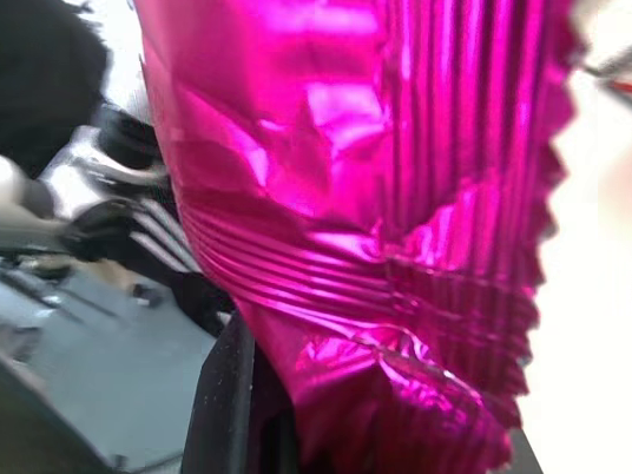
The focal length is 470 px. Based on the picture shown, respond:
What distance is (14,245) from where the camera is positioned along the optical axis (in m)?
0.32

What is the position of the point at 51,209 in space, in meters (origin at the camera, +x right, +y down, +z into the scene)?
(-0.191, -0.020, 0.323)

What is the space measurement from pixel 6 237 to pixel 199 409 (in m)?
0.31

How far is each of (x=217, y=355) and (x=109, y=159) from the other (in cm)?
29.7

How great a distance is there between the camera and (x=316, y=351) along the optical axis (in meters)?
0.07

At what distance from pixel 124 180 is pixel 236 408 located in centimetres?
31.4

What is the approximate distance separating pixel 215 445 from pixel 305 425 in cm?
1.2

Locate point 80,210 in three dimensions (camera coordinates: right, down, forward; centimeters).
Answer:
(-17.4, -2.0, 33.3)

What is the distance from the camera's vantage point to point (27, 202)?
0.31 meters

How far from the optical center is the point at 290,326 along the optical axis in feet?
0.22

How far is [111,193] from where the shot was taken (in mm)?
340

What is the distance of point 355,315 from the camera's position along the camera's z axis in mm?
66

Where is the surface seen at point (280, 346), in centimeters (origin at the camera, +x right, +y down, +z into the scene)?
(-0.5, 1.5, 6.5)

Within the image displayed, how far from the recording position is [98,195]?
0.34 metres

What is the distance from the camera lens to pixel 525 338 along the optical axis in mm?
66

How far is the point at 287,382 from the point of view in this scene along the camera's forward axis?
6.4 centimetres
